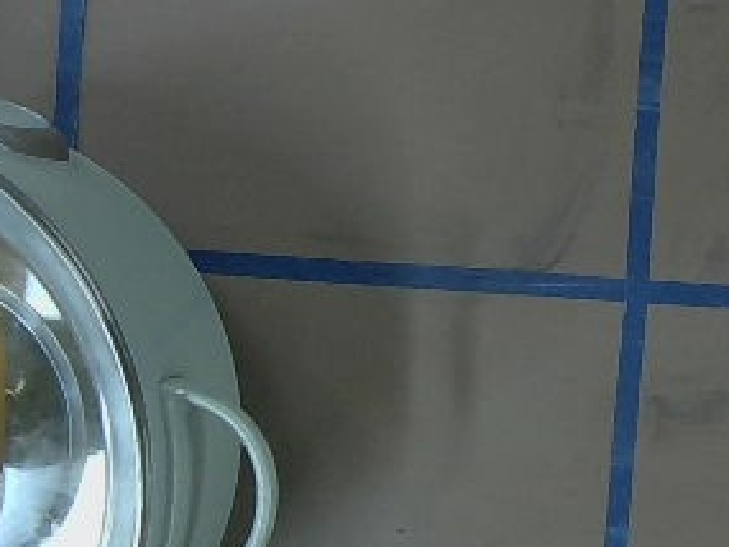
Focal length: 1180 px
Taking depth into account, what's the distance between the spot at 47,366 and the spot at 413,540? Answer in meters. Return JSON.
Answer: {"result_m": 0.171}
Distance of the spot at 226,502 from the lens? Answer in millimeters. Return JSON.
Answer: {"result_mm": 450}
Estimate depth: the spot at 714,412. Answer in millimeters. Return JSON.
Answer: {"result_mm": 483}
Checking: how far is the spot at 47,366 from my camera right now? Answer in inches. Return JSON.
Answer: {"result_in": 16.6}
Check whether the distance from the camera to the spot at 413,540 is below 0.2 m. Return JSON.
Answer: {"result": false}
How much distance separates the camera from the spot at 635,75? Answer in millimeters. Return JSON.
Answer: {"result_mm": 484}
